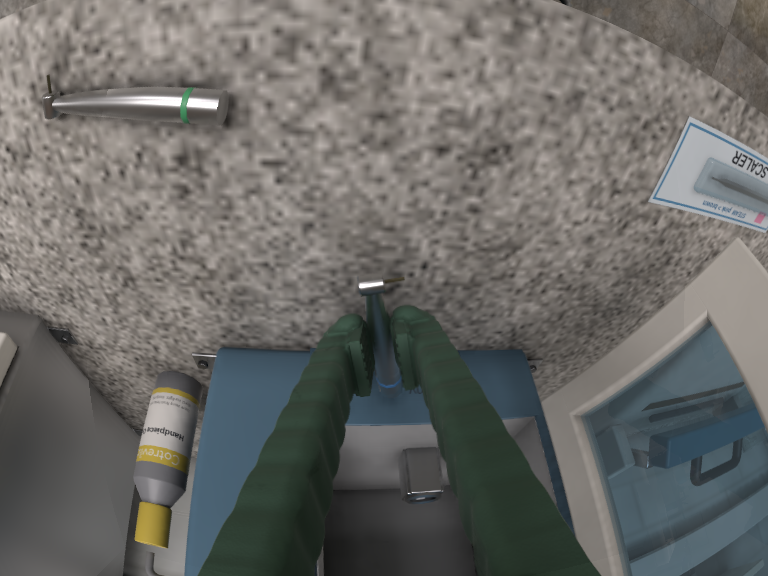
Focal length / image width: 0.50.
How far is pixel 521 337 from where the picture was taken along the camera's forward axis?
327 millimetres

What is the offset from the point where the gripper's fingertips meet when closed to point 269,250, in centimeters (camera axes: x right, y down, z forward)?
(-7.2, -5.8, 0.5)

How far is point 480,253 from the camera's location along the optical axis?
251mm

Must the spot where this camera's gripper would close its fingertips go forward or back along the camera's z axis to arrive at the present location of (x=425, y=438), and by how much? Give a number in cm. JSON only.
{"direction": "forward", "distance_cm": 7.0}

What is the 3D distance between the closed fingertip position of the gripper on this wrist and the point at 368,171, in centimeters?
10.2

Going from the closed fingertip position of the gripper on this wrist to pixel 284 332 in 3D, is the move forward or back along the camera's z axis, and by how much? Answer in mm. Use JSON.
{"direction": "forward", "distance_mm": 67}

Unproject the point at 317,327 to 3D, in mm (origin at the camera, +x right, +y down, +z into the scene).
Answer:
(-52, 31, 296)

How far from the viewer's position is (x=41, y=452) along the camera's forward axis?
0.24 m

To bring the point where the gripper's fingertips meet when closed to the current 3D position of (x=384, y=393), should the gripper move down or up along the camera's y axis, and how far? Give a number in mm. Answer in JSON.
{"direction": "down", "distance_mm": 43}

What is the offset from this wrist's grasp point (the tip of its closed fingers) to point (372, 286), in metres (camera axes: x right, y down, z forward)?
(-0.005, -0.035, -0.030)

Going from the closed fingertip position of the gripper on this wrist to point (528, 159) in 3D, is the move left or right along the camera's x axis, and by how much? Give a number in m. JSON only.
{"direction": "right", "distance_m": 0.083}

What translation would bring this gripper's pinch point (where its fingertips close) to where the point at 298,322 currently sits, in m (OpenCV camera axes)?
(-0.065, -0.008, 0.059)

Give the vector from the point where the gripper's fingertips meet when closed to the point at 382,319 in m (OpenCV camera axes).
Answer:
(0.000, -0.016, -0.013)

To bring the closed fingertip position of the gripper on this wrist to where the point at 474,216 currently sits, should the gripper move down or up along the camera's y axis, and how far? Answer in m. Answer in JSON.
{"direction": "up", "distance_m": 0.078}

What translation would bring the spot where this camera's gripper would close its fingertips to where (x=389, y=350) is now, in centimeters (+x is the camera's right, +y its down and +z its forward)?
(0.4, 0.5, 0.6)

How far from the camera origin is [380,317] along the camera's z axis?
0.22 meters

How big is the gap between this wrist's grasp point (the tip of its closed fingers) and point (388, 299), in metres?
0.05

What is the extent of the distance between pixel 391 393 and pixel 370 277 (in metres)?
0.11
